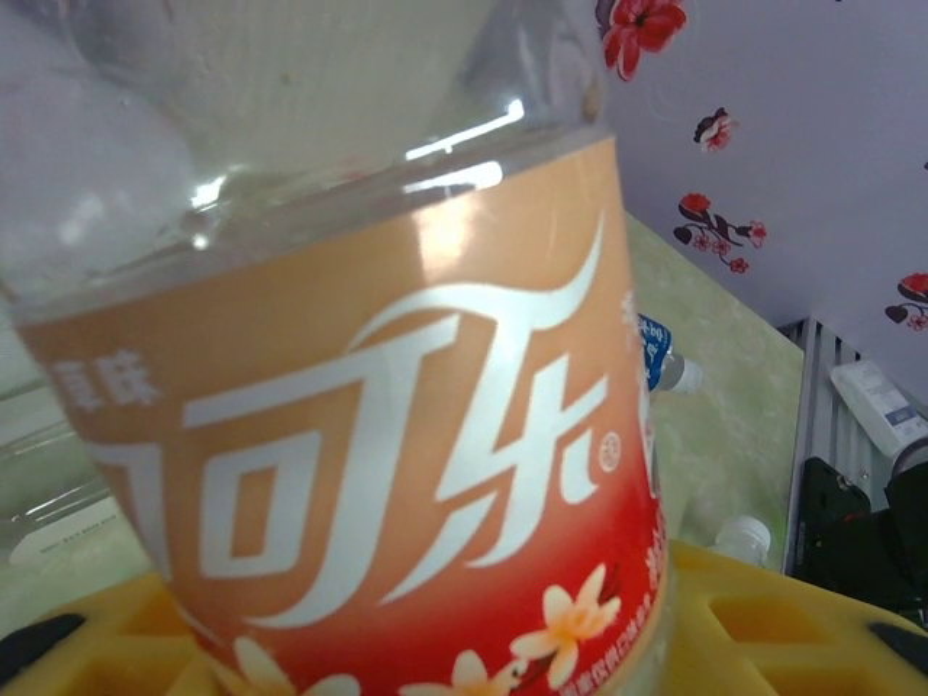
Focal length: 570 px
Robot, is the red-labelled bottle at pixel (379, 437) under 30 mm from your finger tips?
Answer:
No.
